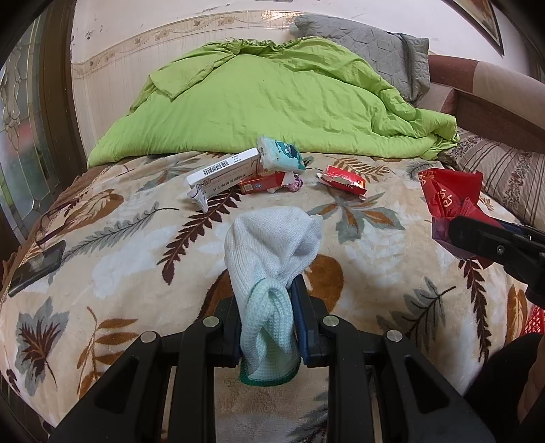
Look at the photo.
camera-to-surface at (290, 244) distance	4.1 inches.
the surface at (220, 293)/the surface at (277, 351) closer to camera	The surface at (277, 351).
the surface at (183, 116) depth value	18.8 inches.
estimated depth of the surface at (127, 130)	18.0 inches.
the surface at (435, 193) distance from viewpoint	4.2 inches.
sensor-to-surface at (309, 395) distance	4.3 inches.
